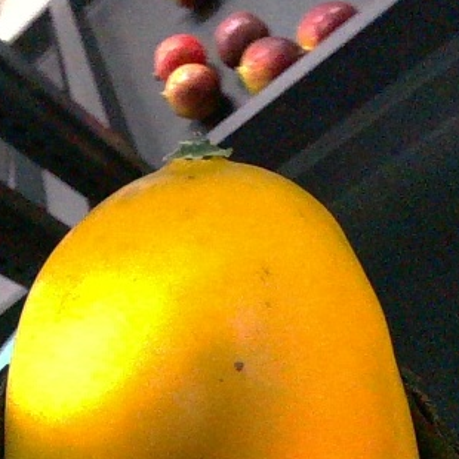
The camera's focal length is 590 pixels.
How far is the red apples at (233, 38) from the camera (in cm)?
75.4
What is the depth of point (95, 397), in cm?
7.3
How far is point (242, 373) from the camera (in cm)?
7.0
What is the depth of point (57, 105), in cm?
58.3
